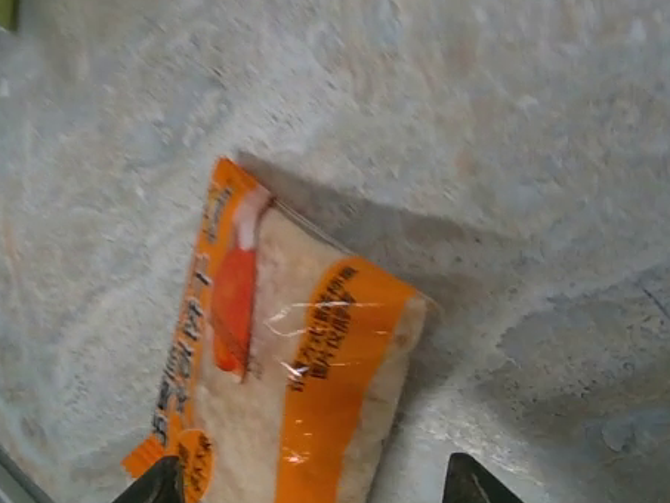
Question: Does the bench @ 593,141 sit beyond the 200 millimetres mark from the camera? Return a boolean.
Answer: false

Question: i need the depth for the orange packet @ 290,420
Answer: 119 millimetres

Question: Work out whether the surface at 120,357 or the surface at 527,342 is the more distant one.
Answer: the surface at 120,357

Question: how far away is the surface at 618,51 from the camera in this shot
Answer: 101 millimetres

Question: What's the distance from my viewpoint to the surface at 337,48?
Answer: 137 millimetres

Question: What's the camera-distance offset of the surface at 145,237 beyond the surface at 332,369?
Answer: 72 millimetres

